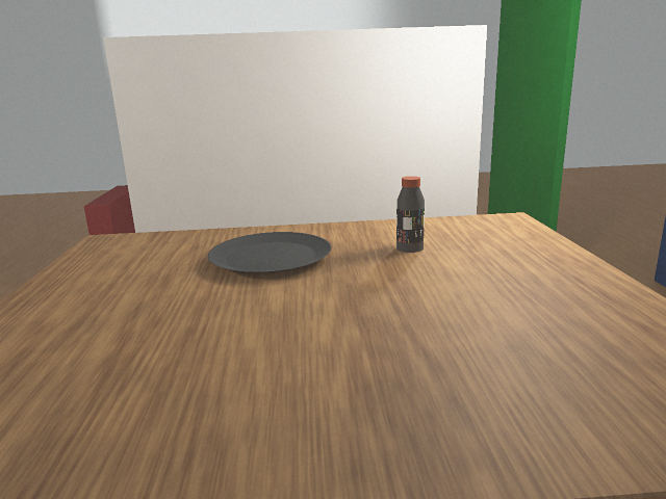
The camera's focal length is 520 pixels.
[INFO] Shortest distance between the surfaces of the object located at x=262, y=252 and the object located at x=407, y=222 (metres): 0.11 m
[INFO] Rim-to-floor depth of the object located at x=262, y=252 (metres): 0.01 m
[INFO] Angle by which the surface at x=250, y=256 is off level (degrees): 0°
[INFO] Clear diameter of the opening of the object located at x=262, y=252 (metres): 0.19 m
